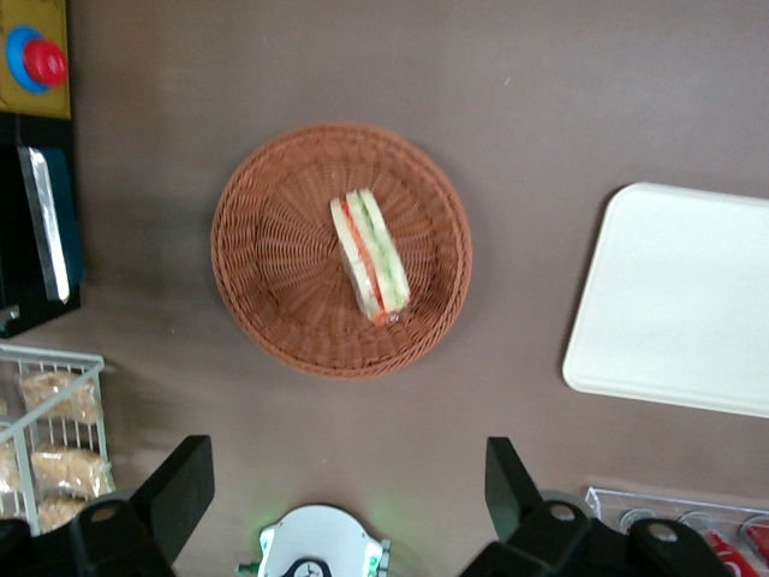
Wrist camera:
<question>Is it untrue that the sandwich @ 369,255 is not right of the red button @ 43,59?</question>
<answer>yes</answer>
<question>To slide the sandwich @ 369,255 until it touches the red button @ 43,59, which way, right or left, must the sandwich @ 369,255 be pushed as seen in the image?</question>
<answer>left</answer>
